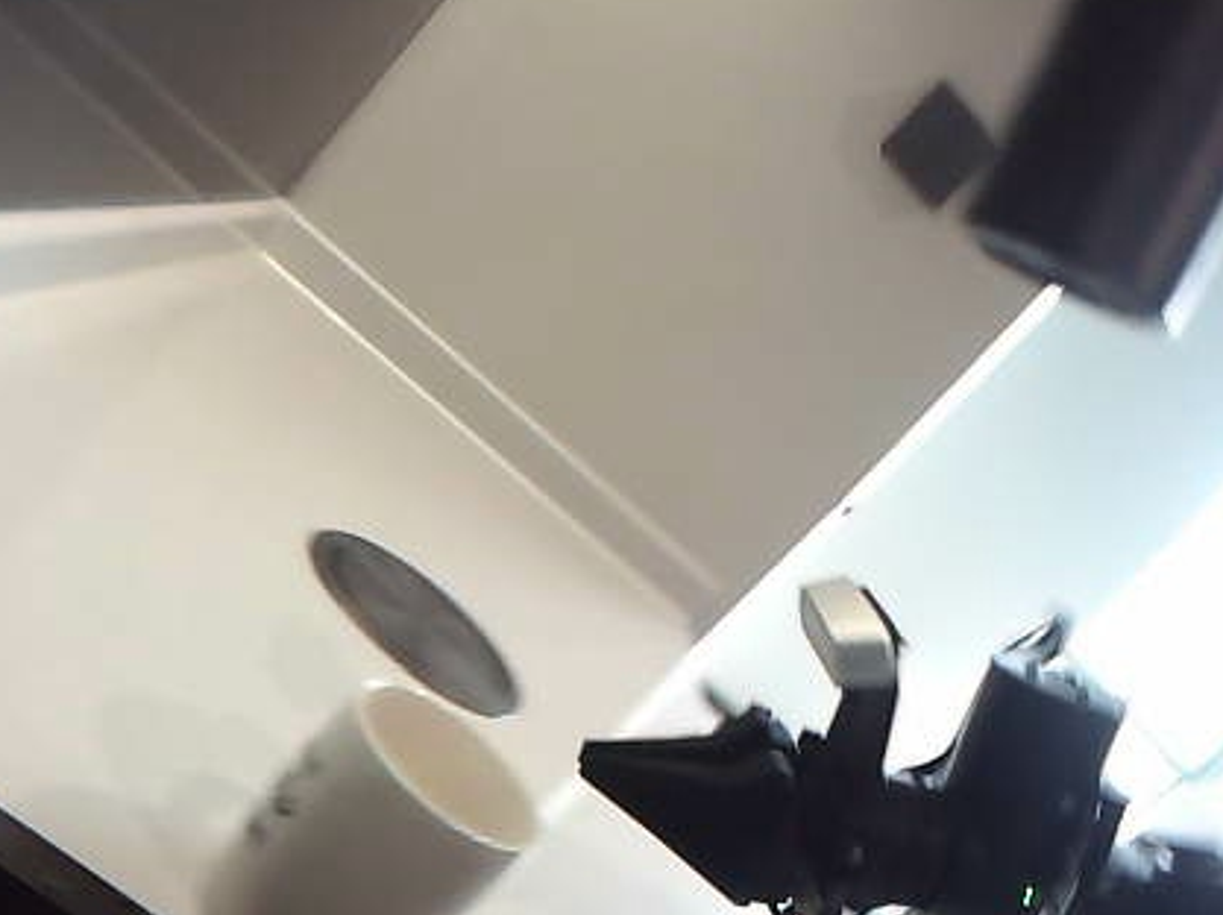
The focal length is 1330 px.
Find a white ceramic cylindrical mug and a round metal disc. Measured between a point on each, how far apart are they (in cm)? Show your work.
White ceramic cylindrical mug: at (394, 813), depth ≈ 44.4 cm
Round metal disc: at (394, 605), depth ≈ 84.5 cm
Difference across the image ≈ 12.0 cm
Depth difference = 84.5 − 44.4 = 40.1 cm
Straight-line distance = √(difference across the image² + depth difference²) = √(12.0² + 40.1²) = 41.9 cm
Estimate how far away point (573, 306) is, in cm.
132.0
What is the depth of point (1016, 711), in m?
0.552
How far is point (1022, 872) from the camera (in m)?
0.557
